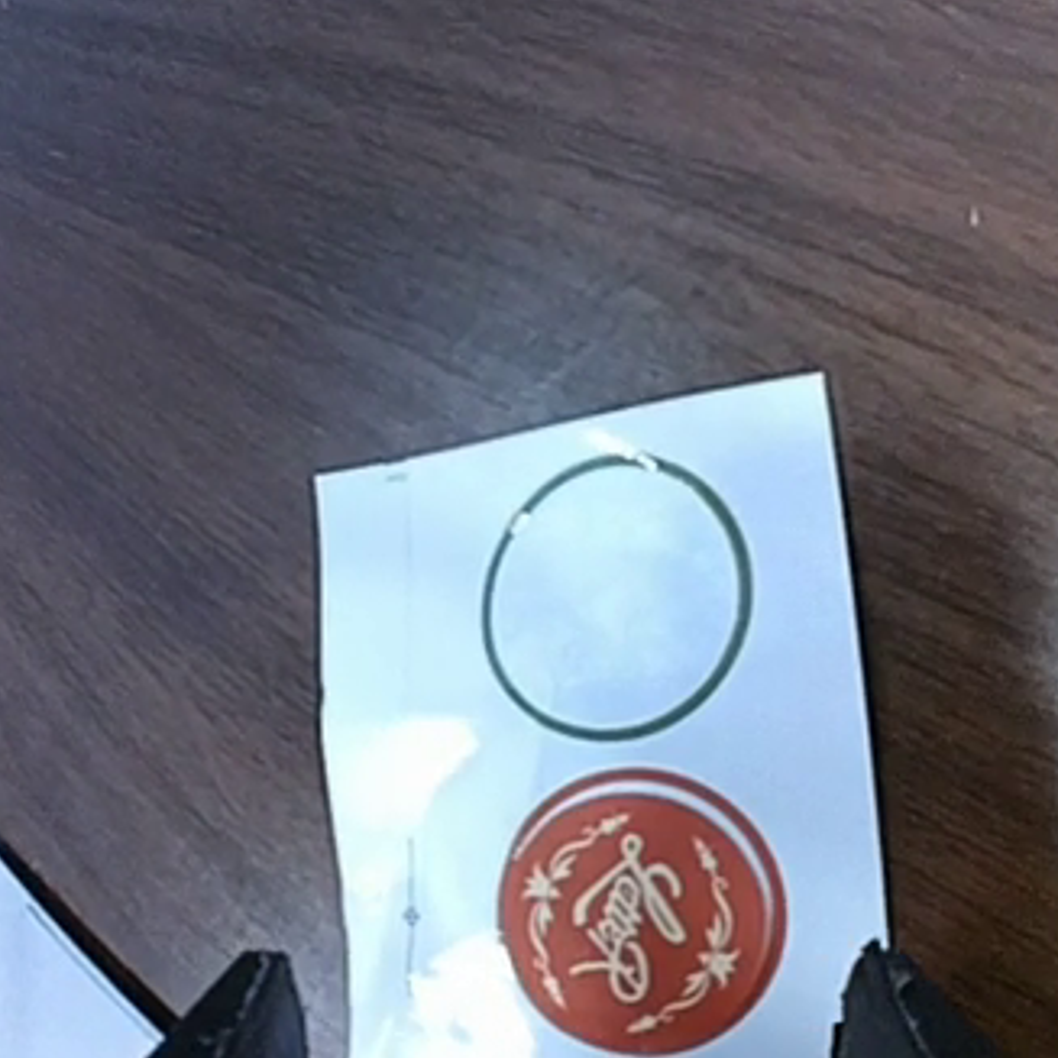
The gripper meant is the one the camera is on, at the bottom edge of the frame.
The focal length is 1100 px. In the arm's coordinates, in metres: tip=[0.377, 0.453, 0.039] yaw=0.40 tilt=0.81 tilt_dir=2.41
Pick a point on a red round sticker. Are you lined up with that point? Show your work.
Red round sticker: at (642, 914)
Spot straight below the gripper: (649, 977)
Gap right in the image ≈ -0.001 m
Gap up in the image ≈ 0.007 m
Image right, in the arm's axes = (cos(yaw), sin(yaw)) = (cos(0.40), sin(0.40)) = (0.921, 0.389)
Image up, in the arm's axes = (-sin(yaw), cos(yaw)) = (-0.389, 0.921)
Move = gap right × image right + gap up × image up = -0.001 × (0.921, 0.389) + 0.007 × (-0.389, 0.921) = (-0.004, 0.006) m
New position = tip + move = (0.377, 0.453) + (-0.004, 0.006) = (0.373, 0.459) m
Distance to move = √((-0.004)² + 0.006²) = 0.007 m
Lined up (within 0.02 m)? 0.007 < 0.02, so yes
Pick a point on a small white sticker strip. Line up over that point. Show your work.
Small white sticker strip: at (600, 694)
Spot straight below the gripper: (649, 977)
Gap right in the image ≈ -0.005 m
Gap up in the image ≈ 0.032 m
Image right, in the arm's axes = (cos(yaw), sin(yaw)) = (cos(0.40), sin(0.40)) = (0.921, 0.389)
Image up, in the arm's axes = (-sin(yaw), cos(yaw)) = (-0.389, 0.921)
Move = gap right × image right + gap up × image up = -0.005 × (0.921, 0.389) + 0.032 × (-0.389, 0.921) = (-0.017, 0.028) m
New position = tip + move = (0.377, 0.453) + (-0.017, 0.028) = (0.360, 0.481) m
Distance to move = √((-0.017)² + 0.028²) = 0.033 m
Lined up before moving (within 0.02 m)? 0.033 ≥ 0.02, so no
